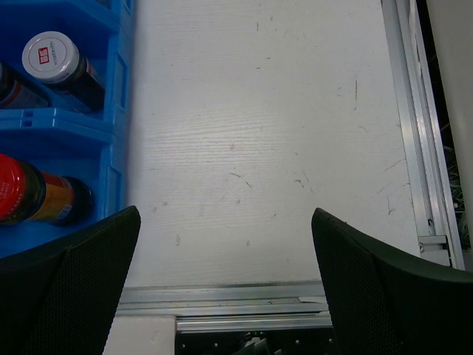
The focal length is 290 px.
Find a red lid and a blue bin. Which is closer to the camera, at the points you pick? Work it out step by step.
Red lid: at (12, 173), depth ≈ 26.1 cm
Blue bin: at (63, 140), depth ≈ 33.6 cm
Compare the depths: 26.1 < 33.6
Answer: red lid
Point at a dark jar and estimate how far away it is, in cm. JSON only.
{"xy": [33, 195], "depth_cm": 27.7}
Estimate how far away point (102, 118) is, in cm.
41.4
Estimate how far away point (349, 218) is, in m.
0.375
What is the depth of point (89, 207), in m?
0.381
